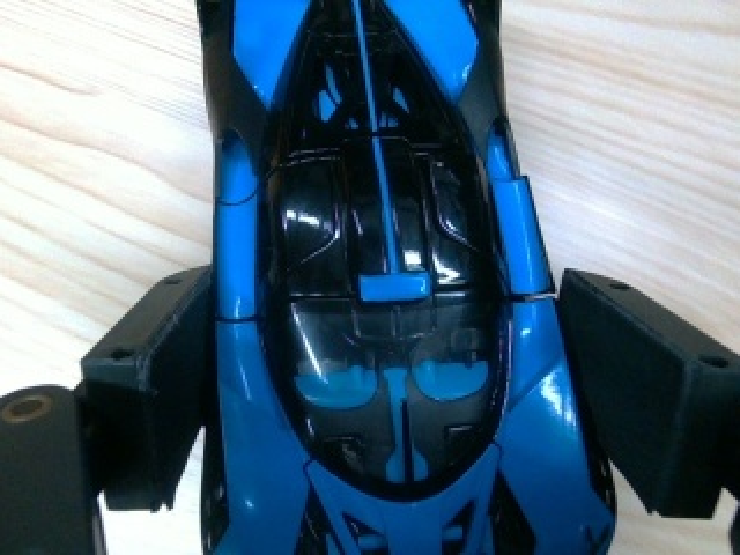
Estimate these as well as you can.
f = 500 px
[INFO] distance from camera to the surface at (440, 438) (inches): 3.2
[INFO] the surface at (338, 267) to the surface at (315, 445) dist (inches): 1.1
[INFO] depth to the surface at (315, 445) (inches): 3.1
[INFO] the surface at (440, 438) → the surface at (727, 468) length (inches): 1.5
[INFO] the surface at (727, 468) depth from viewpoint (inches): 2.7
